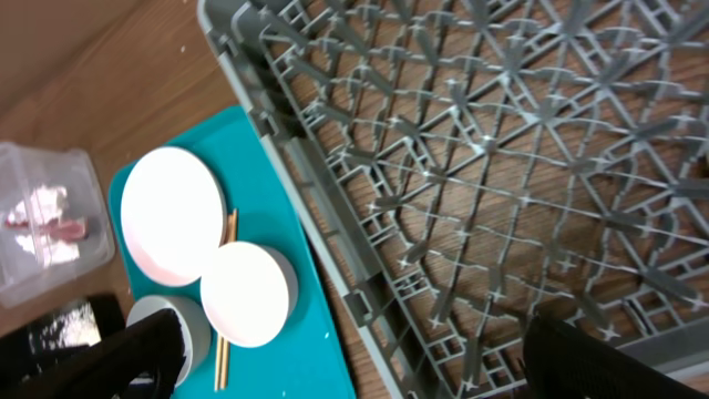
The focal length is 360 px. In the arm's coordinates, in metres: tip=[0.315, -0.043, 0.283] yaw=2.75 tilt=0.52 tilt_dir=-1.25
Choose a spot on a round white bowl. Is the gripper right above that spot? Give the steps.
Round white bowl: pixel (249, 280)
Where the gripper would land: (451, 222)
Error right in the picture ≈ -0.235 m
Error up in the picture ≈ -0.082 m
Picture right, in the arm's axes = (cos(yaw), sin(yaw)) = (cos(2.75), sin(2.75)) = (-0.924, 0.382)
Picture up, in the arm's axes = (-sin(yaw), cos(yaw)) = (-0.382, -0.924)
Move = error right × picture right + error up × picture up = -0.235 × (-0.924, 0.382) + (-0.082) × (-0.382, -0.924) = (0.248, -0.014) m
Target = tip + move = (0.315, -0.043) + (0.248, -0.014) = (0.563, -0.057) m
Distance to move = √(0.248² + (-0.014)²) = 0.248 m
Lined up (within 0.02 m)? 0.248 ≥ 0.02, so no
